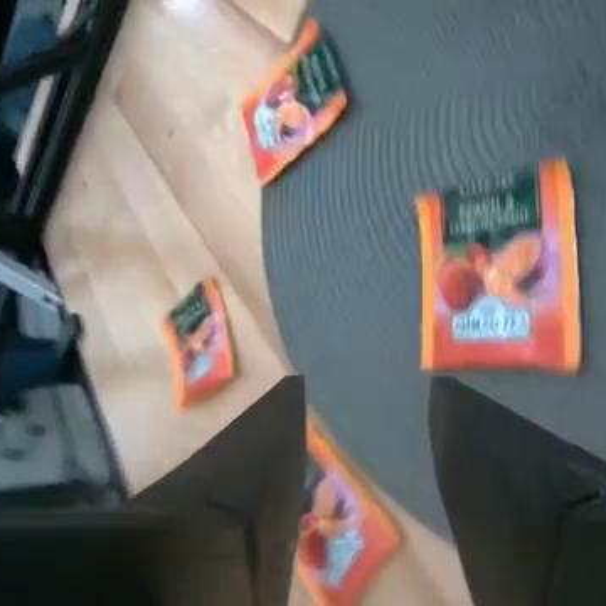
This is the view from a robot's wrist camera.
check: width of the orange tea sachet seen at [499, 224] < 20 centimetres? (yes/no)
Yes.

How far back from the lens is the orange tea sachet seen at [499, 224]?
21.5 centimetres.

